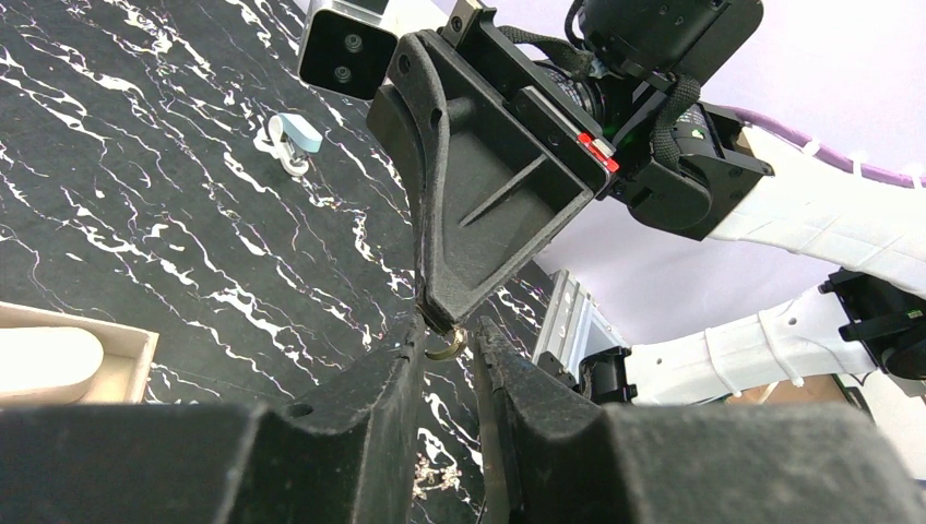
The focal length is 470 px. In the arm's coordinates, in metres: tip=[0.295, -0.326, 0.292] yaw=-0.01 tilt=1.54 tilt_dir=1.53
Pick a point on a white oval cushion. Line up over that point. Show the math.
White oval cushion: pixel (49, 355)
Spot straight below the gripper: (447, 322)
Gap right in the picture ≈ -0.096 m
Gap up in the picture ≈ 0.030 m (as if seen from straight overhead; perspective puts the point's pixel below the landing spot)
Picture right, in the arm's axes = (cos(yaw), sin(yaw)) = (cos(-0.01), sin(-0.01)) = (1.000, -0.010)
Picture up, in the arm's axes = (-sin(yaw), cos(yaw)) = (0.010, 1.000)
Move = gap right × picture right + gap up × picture up = -0.096 × (1.000, -0.010) + 0.030 × (0.010, 1.000) = (-0.096, 0.031) m
Goal = tip + move = (0.295, -0.326) + (-0.096, 0.031) = (0.199, -0.295) m
Distance to move = √((-0.096)² + 0.031²) = 0.101 m
Lined up before moving (within 0.02 m)? 0.101 ≥ 0.02, so no
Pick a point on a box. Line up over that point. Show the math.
Box: pixel (120, 379)
Spot straight below the gripper: (447, 322)
Gap right in the picture ≈ -0.061 m
Gap up in the picture ≈ 0.031 m (as if seen from straight overhead; perspective puts the point's pixel below the landing spot)
Picture right, in the arm's axes = (cos(yaw), sin(yaw)) = (cos(-0.01), sin(-0.01)) = (1.000, -0.010)
Picture up, in the arm's axes = (-sin(yaw), cos(yaw)) = (0.010, 1.000)
Move = gap right × picture right + gap up × picture up = -0.061 × (1.000, -0.010) + 0.031 × (0.010, 1.000) = (-0.061, 0.032) m
Goal = tip + move = (0.295, -0.326) + (-0.061, 0.032) = (0.234, -0.294) m
Distance to move = √((-0.061)² + 0.032²) = 0.069 m
Lined up before moving (within 0.02 m)? 0.069 ≥ 0.02, so no
